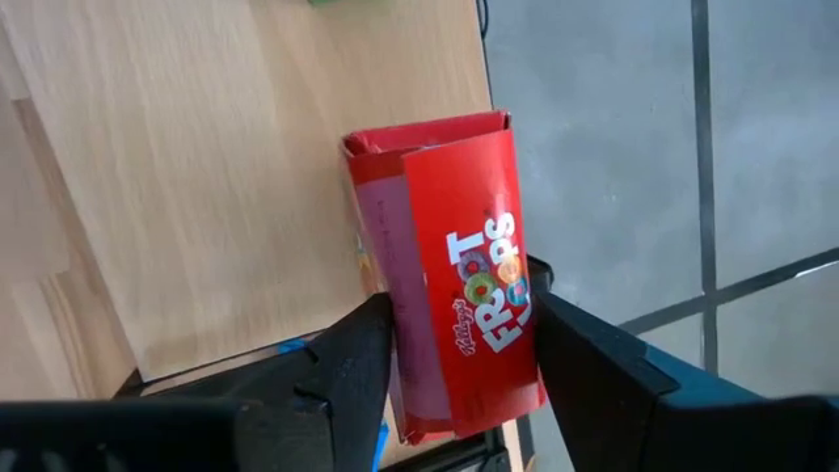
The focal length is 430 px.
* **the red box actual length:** 73 mm.
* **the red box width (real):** 32 mm.
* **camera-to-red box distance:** 90 mm.
